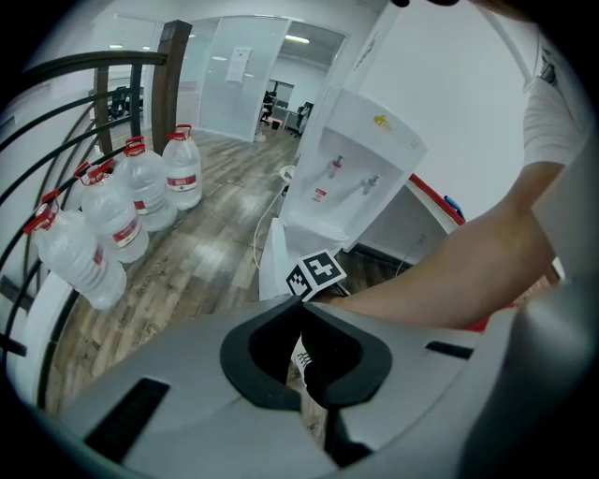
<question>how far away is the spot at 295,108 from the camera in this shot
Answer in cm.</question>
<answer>342.2 centimetres</answer>
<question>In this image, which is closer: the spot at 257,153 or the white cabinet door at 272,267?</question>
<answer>the white cabinet door at 272,267</answer>
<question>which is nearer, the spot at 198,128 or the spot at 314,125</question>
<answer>the spot at 314,125</answer>
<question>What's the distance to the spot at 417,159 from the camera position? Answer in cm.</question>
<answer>26.5 centimetres</answer>
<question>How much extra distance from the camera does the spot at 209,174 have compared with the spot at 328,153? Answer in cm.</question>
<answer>84.5 centimetres</answer>
